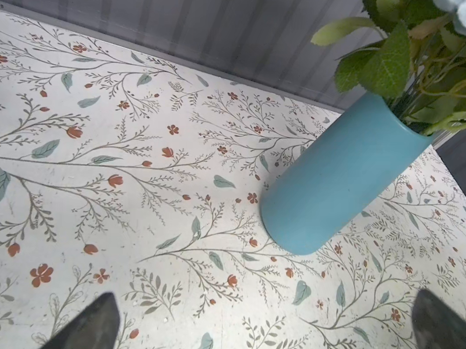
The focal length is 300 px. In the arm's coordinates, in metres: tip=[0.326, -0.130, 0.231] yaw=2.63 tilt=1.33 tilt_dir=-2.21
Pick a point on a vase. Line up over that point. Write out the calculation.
Vase: pixel (339, 172)
Where the gripper would land: below the picture
Error right in the picture ~ 0.125 m
Error up in the picture ~ 0.161 m
Picture right, in the arm's axes = (cos(yaw), sin(yaw)) = (cos(2.63), sin(2.63)) = (-0.872, 0.490)
Picture up, in the arm's axes = (-sin(yaw), cos(yaw)) = (-0.490, -0.872)
Move = error right * picture right + error up * picture up = 0.125 * (-0.872, 0.490) + 0.161 * (-0.490, -0.872) = (-0.188, -0.079) m
Target = tip + move = (0.326, -0.130) + (-0.188, -0.079) = (0.138, -0.209) m
Length of the move = sqrt((-0.188)**2 + (-0.079)**2) = 0.204 m
Lined up already (within 0.02 m)? 0.204 >= 0.02, so no
